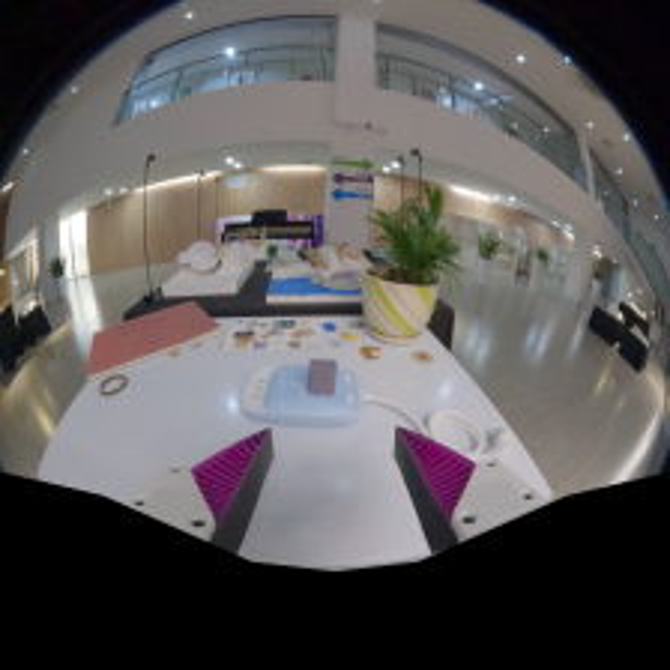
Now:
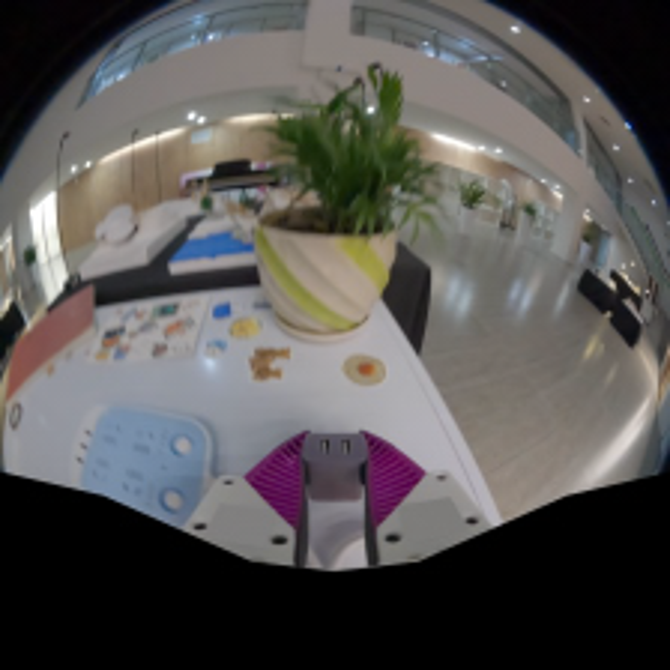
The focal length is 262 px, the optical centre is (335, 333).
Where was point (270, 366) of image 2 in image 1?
[372, 354]
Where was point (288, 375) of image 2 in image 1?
[384, 358]
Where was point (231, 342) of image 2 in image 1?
[344, 343]
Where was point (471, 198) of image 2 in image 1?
[488, 249]
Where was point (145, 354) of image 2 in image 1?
[282, 346]
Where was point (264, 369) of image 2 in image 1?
[369, 355]
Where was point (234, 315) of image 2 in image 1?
[339, 329]
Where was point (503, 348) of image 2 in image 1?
[516, 384]
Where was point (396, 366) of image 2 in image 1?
[439, 357]
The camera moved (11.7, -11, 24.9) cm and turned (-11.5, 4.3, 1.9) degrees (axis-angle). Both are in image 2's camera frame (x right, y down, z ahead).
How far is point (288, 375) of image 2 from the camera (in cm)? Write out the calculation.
Same point in image 1: (384, 358)
Lens distortion: small
Without the rotation = (384, 358) rotated by (11.5, -4.3, -1.9) degrees = (364, 304)
Parallax in x = 364 − 288 = 76 px
Pixels from centre = 364 − 335 = 29 px
Depth = (focal length × move right − pixels from centre × move ahead) ÷ parallax = (262 × 11.7 − 29 × 24.9) ÷ 76 = (3065.4 − 722.1) ÷ 76 = 2343.3 ÷ 76 = 30.8 cm
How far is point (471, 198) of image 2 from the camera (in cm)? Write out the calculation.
Same point in image 1: (488, 249)
Lens distortion: too large to triangulate
Depth ≈ 396.5 cm
